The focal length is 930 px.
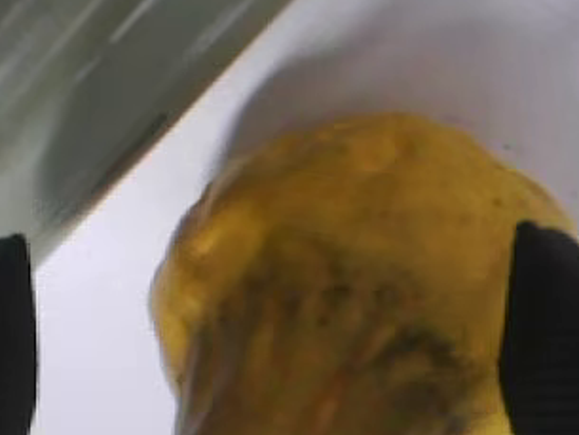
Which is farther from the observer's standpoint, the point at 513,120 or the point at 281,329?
the point at 513,120

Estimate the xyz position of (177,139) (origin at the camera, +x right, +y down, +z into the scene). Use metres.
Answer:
(-0.023, -0.016, 0.193)

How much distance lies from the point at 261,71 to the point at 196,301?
5.7cm

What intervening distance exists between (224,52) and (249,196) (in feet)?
0.138

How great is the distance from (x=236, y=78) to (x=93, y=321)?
0.225ft

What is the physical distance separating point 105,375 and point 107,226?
0.039m

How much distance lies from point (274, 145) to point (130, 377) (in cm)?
8.3

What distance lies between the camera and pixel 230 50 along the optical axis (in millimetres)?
182

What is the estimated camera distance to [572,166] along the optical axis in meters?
0.189

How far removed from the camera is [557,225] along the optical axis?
166mm

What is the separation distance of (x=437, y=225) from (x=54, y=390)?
0.390 feet

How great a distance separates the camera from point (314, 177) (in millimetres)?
152

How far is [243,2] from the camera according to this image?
0.177 metres

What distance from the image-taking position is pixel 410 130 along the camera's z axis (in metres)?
0.160

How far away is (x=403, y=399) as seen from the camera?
132 mm

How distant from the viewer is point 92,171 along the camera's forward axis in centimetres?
19.7

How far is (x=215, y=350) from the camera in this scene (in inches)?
5.31

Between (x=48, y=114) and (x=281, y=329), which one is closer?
(x=281, y=329)

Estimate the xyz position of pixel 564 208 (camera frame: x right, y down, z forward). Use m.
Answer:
(0.057, -0.002, 0.194)

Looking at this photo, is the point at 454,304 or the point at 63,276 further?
the point at 63,276

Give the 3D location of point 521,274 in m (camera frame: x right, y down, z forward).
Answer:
(0.028, 0.007, 0.115)
